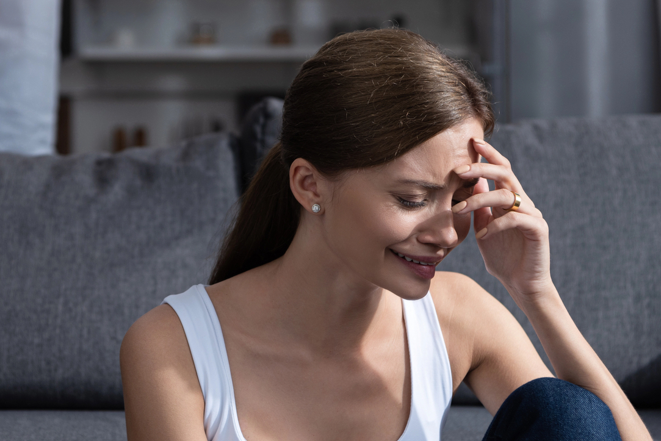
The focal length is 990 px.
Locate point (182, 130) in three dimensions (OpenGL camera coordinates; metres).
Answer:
(-0.72, 0.44, -4.80)

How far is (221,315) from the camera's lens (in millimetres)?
1053

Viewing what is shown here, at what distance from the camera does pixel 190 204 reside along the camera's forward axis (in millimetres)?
1770

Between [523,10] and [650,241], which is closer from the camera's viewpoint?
[650,241]

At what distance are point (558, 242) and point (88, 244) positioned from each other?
82 cm

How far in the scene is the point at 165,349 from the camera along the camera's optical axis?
3.22ft

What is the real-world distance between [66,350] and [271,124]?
54 centimetres

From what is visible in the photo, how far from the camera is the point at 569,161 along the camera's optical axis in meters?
1.85

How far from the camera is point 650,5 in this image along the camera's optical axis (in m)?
3.99

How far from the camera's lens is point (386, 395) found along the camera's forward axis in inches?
42.9

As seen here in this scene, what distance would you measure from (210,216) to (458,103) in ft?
2.83

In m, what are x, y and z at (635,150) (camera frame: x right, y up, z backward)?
(0.55, 0.13, -1.87)

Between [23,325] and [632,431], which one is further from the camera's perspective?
[23,325]

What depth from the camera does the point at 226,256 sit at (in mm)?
1166

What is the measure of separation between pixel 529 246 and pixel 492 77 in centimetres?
309

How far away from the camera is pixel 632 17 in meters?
3.98

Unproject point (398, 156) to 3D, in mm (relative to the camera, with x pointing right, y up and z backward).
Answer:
(63, 61, -956)

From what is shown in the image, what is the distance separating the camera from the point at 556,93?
3983mm

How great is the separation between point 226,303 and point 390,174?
9.4 inches

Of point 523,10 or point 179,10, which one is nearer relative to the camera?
point 523,10

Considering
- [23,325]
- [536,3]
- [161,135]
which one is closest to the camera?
[23,325]

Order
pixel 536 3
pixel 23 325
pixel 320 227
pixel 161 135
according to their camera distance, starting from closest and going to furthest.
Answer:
pixel 320 227 < pixel 23 325 < pixel 536 3 < pixel 161 135

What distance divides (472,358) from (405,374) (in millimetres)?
102
